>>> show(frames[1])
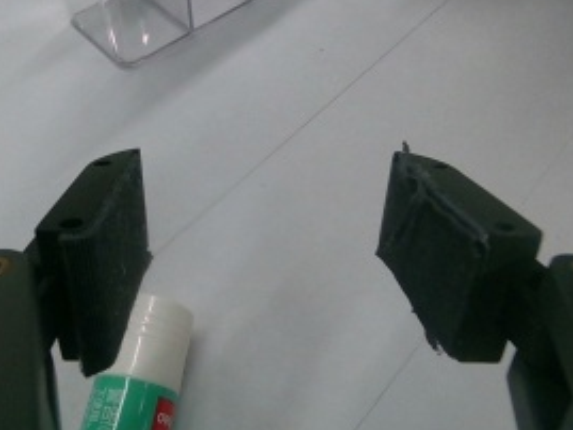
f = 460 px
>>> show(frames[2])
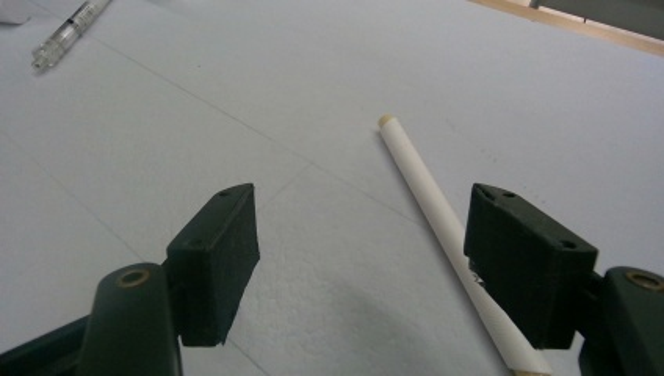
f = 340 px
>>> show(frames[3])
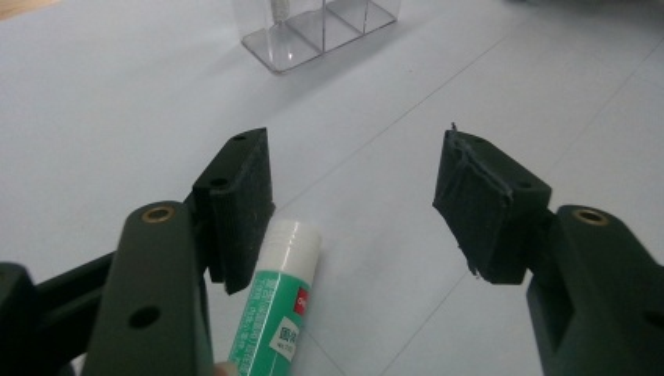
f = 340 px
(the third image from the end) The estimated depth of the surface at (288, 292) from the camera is 16.7 cm.
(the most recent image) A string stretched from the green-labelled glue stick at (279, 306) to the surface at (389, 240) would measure 7.0 cm.
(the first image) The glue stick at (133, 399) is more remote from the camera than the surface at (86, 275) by 4.3 cm.
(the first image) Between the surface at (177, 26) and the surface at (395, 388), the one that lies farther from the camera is the surface at (177, 26).
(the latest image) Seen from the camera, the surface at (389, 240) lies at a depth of 17.9 cm.
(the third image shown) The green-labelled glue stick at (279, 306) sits 13.6 cm from the camera.
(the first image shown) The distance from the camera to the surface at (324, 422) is 14.4 cm.
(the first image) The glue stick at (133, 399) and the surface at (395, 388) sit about 8.3 cm from each other.
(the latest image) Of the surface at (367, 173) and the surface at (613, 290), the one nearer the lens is the surface at (613, 290).
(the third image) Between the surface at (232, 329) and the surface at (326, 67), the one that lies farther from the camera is the surface at (326, 67).
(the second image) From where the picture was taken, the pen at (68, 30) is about 26.2 cm away.
